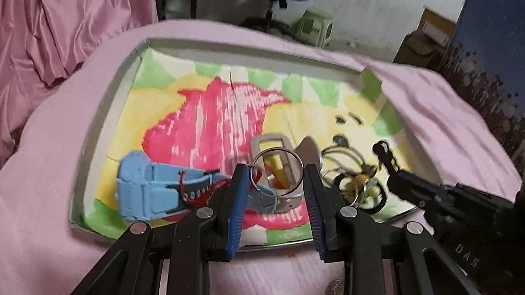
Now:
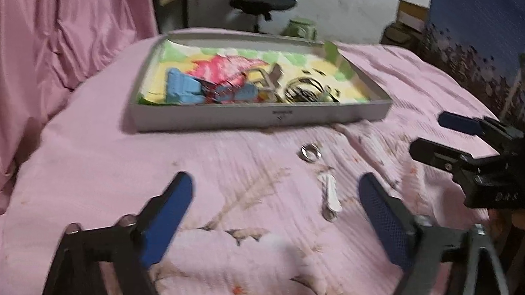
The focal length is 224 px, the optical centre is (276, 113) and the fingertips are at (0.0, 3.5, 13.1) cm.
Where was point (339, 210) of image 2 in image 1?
out of view
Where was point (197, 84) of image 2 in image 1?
[172, 198]
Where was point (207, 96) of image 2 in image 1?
[191, 208]
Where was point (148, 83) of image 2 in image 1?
[106, 140]
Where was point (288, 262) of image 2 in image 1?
out of view
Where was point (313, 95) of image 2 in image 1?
[355, 187]
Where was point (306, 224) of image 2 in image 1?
out of view
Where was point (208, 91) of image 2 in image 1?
[192, 202]
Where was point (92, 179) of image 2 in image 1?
out of view
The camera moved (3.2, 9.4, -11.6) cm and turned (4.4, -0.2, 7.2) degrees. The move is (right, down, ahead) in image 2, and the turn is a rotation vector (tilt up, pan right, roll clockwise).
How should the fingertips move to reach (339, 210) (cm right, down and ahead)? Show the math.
Match in image 1: out of view, so can't triangulate
Depth ≈ 16.8 cm
Right of the camera ≈ 5.3 cm
Down from the camera ≈ 8.0 cm
Offset = (right, down, depth) - fingertips = (5.3, 8.0, 16.8) - (0.0, 3.5, 13.1) = (5.3, 4.5, 3.7) cm
Between the fingers? no
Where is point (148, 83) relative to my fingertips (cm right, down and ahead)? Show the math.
Match in image 1: (106, 140)
Lens distortion: too large to triangulate
Depth ≈ 26.4 cm
Right of the camera ≈ -17.2 cm
Down from the camera ≈ -4.0 cm
Offset = (right, down, depth) - fingertips = (-17.2, -4.0, 26.4) - (0.0, 3.5, 13.1) = (-17.2, -7.5, 13.3) cm
Between the fingers? no
